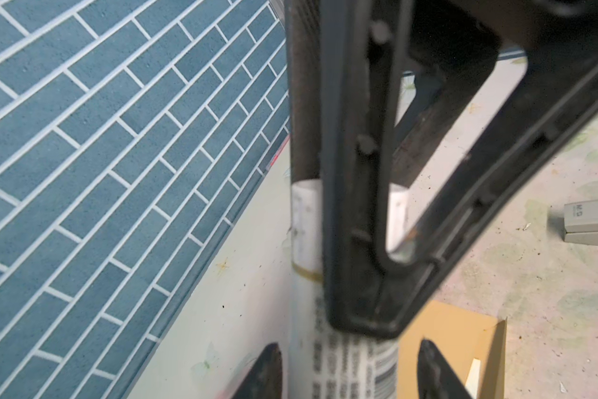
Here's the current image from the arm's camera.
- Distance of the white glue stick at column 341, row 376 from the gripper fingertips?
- 36 mm
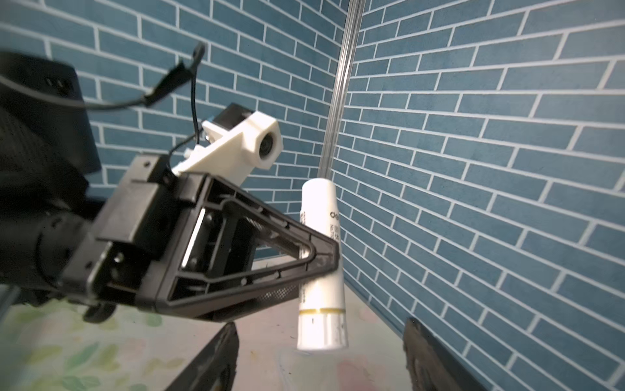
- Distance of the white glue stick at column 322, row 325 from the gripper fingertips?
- 10 mm
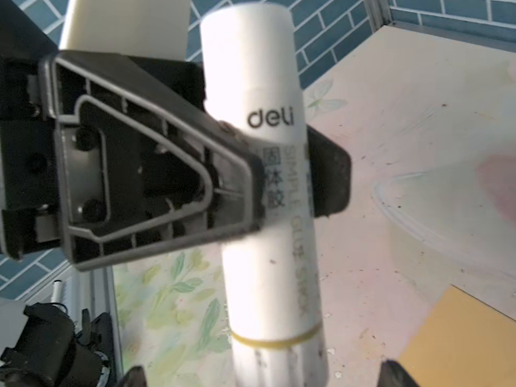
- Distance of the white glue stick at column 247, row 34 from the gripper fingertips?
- 83 mm
